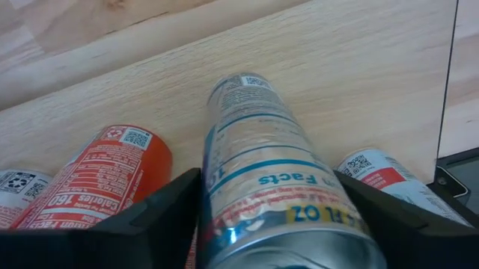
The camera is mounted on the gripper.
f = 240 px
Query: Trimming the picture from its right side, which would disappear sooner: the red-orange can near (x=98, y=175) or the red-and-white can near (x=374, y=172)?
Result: the red-and-white can
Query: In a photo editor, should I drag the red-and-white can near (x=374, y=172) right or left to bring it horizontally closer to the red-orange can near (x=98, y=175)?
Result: left
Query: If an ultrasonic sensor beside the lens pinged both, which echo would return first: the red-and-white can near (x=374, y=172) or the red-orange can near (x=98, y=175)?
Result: the red-orange can
